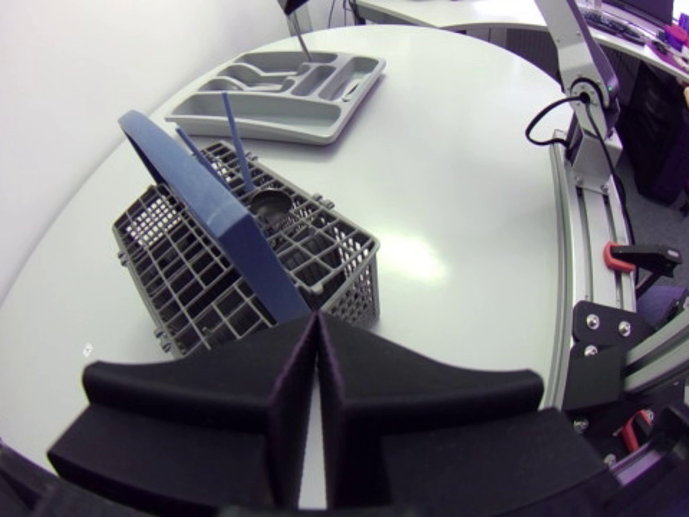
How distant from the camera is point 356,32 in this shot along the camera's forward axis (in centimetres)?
75.4

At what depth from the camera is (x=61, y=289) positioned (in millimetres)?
387

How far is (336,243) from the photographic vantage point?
0.678 ft

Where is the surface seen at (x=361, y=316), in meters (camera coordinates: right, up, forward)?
(0.014, -0.049, 0.272)

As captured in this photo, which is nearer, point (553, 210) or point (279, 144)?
point (553, 210)

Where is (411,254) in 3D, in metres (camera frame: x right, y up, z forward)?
(0.071, 0.003, 0.341)

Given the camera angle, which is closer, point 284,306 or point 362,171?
point 284,306

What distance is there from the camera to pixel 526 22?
75.7 centimetres

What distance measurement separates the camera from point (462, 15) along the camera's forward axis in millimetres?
807

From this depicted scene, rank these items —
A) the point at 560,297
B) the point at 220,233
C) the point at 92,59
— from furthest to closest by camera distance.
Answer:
the point at 92,59, the point at 560,297, the point at 220,233

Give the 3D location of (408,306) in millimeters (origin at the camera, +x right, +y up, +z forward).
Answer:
(62, -47, 310)

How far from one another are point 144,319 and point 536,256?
464 millimetres

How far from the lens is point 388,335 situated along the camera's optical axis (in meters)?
0.297

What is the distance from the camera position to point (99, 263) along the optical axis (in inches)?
15.88

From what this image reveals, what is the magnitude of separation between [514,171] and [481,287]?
18.8 cm

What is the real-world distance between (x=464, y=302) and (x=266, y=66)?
67.1cm

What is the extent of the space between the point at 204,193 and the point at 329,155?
349mm

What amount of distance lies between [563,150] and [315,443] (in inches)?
17.50

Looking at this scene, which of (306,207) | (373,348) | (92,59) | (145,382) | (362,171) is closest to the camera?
(145,382)

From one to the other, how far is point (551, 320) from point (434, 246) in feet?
0.499

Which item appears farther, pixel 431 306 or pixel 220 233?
pixel 431 306

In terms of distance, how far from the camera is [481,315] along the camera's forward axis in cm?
29.3

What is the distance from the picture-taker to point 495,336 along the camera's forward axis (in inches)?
10.99
